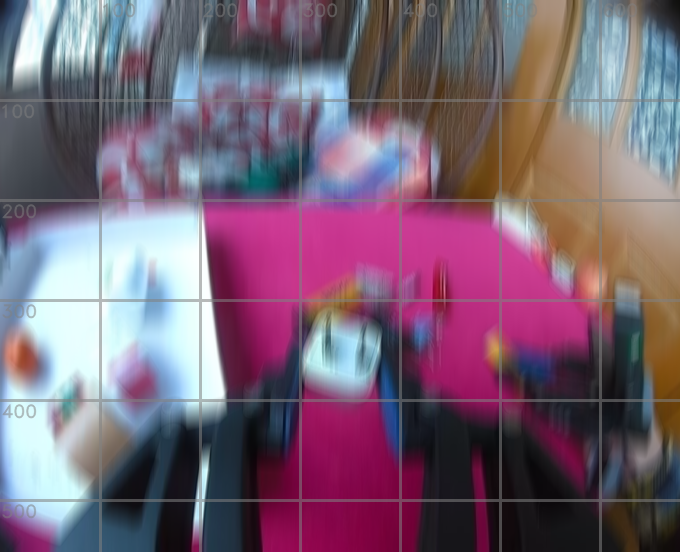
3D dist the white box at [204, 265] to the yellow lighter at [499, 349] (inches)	11.4
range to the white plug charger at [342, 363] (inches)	3.9
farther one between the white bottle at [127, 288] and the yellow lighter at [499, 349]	yellow lighter
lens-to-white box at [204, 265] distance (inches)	8.5
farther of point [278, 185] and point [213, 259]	point [278, 185]
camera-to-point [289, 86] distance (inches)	29.2
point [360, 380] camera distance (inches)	3.7
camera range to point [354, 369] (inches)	3.8
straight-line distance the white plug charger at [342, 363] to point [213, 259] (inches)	9.1
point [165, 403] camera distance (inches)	5.9
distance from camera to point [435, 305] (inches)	11.5
